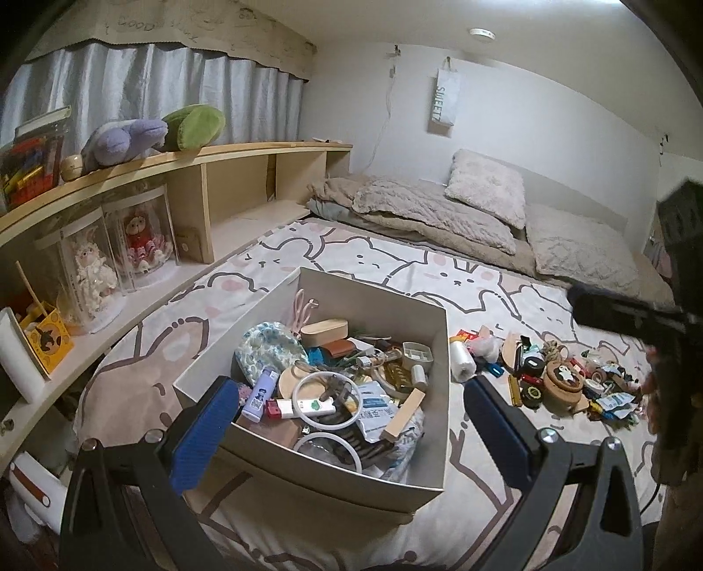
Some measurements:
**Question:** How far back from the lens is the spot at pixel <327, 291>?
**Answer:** 18.5 inches

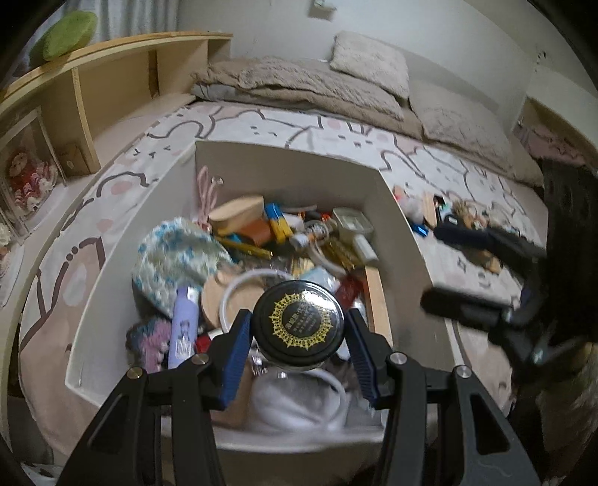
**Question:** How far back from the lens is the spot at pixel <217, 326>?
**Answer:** 7.0 inches

